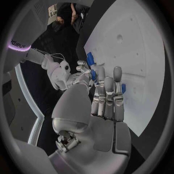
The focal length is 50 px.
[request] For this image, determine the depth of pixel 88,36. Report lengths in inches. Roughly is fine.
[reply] 9 in
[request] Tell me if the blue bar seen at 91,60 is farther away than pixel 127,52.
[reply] yes
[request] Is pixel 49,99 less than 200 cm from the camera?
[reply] yes
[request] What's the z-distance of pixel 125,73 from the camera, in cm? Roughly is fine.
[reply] 12 cm
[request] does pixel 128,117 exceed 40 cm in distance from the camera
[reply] no
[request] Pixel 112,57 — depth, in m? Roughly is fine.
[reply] 0.14 m
